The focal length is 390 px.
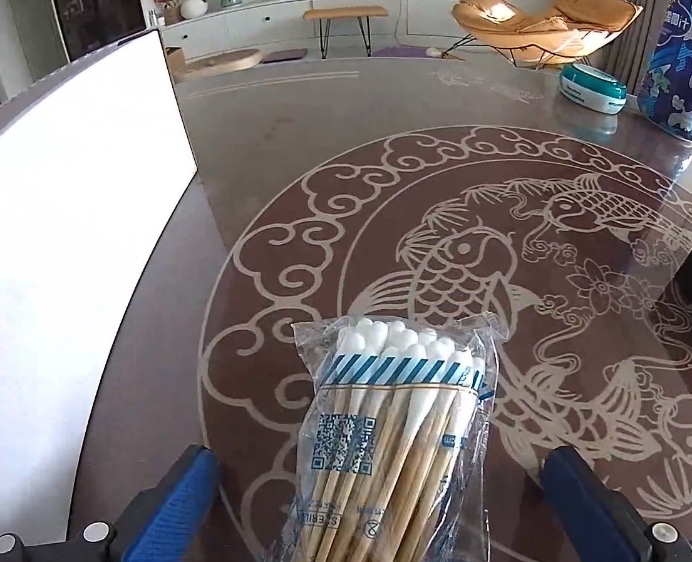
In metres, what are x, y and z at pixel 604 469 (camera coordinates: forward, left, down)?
(0.096, -0.087, 0.061)

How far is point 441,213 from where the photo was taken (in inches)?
7.36

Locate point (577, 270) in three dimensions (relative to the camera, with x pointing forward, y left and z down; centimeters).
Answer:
(15.7, -10.8, -0.8)

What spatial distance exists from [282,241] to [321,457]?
114mm

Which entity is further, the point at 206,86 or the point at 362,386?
the point at 206,86

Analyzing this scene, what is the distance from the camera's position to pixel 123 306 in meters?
0.157

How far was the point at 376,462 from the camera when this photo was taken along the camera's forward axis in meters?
0.086

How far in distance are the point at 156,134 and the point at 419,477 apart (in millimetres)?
205

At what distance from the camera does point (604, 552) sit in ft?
0.182

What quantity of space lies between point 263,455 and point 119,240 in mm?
118

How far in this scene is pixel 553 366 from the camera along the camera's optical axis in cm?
12.5

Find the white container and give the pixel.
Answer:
[44, 255]

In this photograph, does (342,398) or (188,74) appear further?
(188,74)

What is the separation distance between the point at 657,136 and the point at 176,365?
0.451m

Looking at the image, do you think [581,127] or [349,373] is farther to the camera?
[581,127]

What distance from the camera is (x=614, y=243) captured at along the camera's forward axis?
0.169 meters

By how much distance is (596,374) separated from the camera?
121 mm

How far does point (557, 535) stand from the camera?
8.5 centimetres
